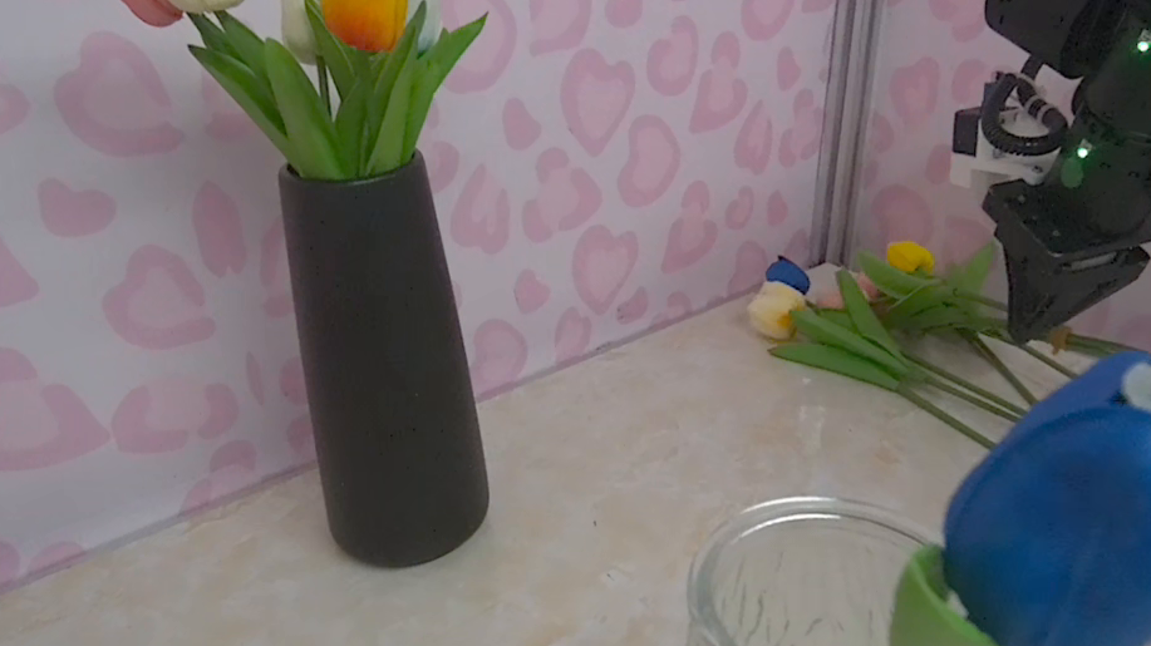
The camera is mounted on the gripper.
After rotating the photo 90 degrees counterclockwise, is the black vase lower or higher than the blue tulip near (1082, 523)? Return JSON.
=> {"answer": "lower"}
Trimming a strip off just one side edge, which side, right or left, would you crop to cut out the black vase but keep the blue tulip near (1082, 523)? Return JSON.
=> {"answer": "left"}
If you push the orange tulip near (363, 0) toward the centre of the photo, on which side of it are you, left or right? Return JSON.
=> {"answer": "left"}
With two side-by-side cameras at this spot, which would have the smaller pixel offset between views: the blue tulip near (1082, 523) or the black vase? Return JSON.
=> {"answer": "the black vase"}
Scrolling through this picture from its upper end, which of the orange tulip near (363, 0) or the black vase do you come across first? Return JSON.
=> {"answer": "the orange tulip"}
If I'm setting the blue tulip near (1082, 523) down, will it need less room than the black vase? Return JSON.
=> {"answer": "yes"}
